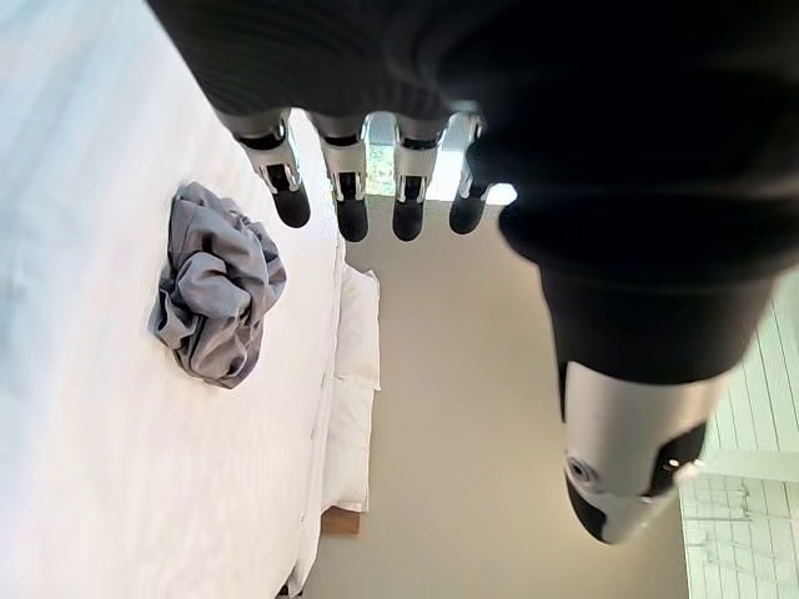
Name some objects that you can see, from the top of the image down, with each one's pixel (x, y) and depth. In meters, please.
gray crumpled cloth: [224, 272], 0.397 m
white pillow: [347, 448], 1.613 m

